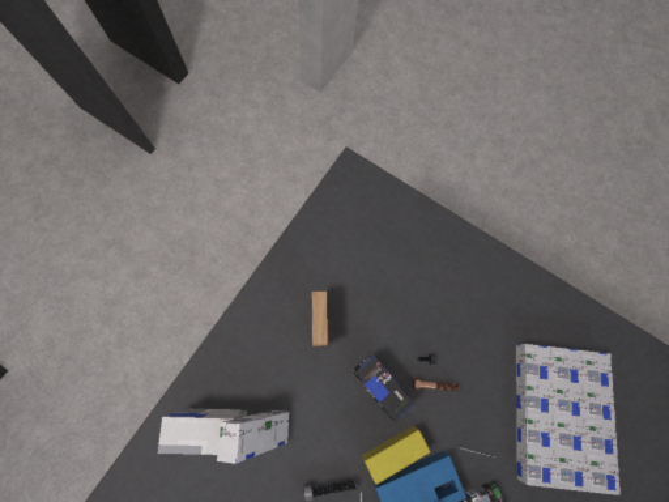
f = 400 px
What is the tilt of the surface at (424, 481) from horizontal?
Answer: 0 degrees
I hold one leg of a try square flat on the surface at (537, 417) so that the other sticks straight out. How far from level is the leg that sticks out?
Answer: 90 degrees
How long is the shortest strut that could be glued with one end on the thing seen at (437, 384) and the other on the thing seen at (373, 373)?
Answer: 0.02 m
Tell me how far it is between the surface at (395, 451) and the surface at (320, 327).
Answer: 0.22 m
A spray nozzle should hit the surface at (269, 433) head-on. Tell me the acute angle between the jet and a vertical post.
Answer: 67 degrees
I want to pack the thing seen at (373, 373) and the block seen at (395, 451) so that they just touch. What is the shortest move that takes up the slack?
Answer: 0.03 m
